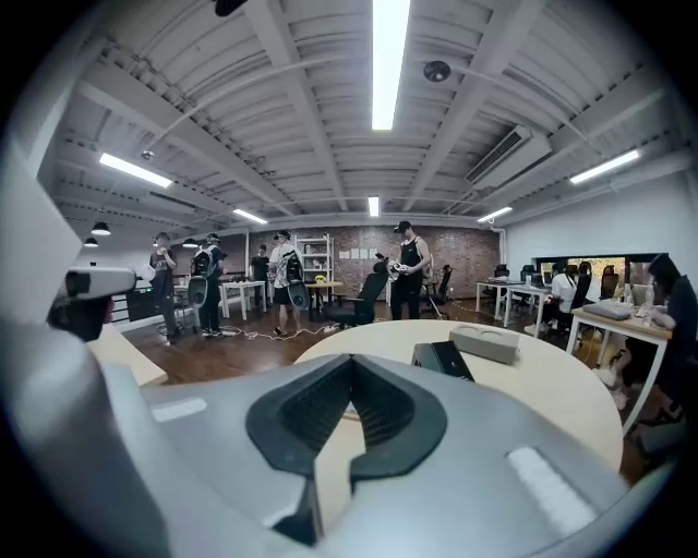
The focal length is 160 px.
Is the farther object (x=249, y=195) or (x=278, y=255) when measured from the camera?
(x=249, y=195)

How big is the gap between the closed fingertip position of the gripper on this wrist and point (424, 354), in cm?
36.9

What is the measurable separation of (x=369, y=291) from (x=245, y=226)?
493.2 centimetres

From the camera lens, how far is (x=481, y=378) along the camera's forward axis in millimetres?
346

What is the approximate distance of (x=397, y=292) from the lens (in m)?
2.180

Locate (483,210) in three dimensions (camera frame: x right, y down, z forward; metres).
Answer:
(3.899, -1.879, 3.917)

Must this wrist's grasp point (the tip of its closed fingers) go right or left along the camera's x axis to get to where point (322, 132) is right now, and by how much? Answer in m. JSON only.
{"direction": "left", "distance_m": 0.364}

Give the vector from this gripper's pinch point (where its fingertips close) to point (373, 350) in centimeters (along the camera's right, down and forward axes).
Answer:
(9.0, 23.9, 48.6)

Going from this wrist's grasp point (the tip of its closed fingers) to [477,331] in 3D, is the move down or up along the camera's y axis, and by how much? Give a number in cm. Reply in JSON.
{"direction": "down", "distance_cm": 16.3}

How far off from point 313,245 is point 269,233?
153.8 centimetres

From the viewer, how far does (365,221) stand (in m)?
4.618

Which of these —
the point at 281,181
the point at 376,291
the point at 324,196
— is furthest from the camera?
the point at 324,196

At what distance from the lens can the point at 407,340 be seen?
66.0cm

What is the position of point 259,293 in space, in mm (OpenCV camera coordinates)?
(-2547, 535, 4133)

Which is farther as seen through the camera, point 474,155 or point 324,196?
point 324,196

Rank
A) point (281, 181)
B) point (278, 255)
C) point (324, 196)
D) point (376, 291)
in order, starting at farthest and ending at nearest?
point (324, 196), point (281, 181), point (278, 255), point (376, 291)

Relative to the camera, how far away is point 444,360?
0.355 meters

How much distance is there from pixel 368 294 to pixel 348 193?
299.7 cm

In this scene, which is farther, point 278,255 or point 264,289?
point 264,289

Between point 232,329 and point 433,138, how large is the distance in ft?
14.476

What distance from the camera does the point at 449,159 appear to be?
2233mm

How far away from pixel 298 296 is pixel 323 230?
2958 mm

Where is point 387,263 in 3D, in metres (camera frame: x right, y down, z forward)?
(0.472, -0.146, 2.132)

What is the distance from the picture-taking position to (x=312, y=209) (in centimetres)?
475.8

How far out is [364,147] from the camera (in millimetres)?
2191

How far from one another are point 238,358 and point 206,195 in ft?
13.573

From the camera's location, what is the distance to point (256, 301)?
411.5 centimetres
